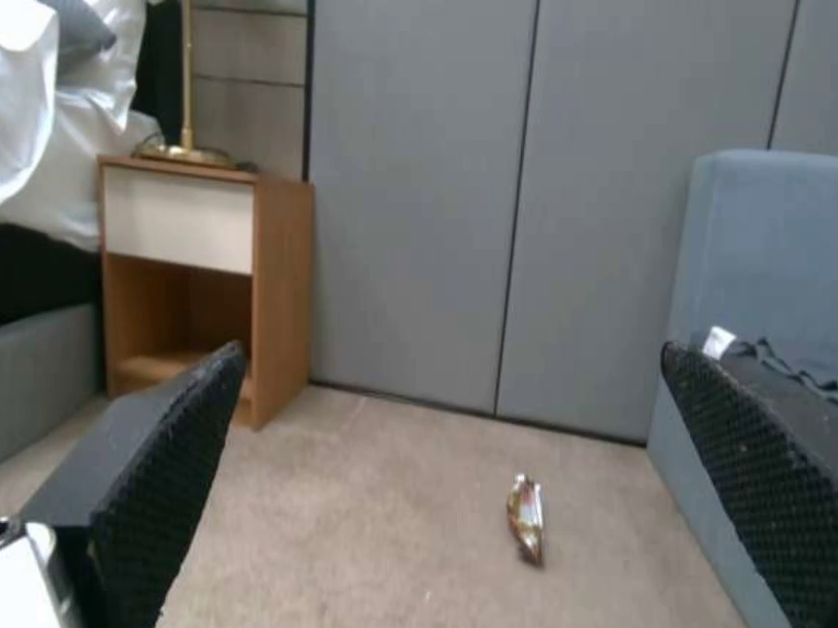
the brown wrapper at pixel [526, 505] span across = 6.4 cm.
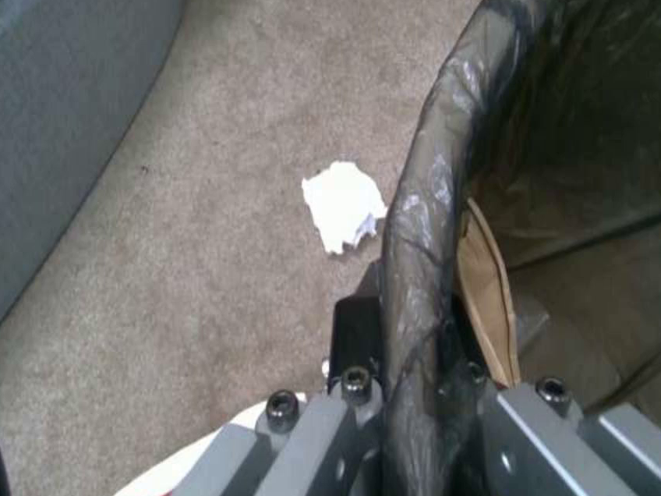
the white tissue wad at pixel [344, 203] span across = 9.2 cm.
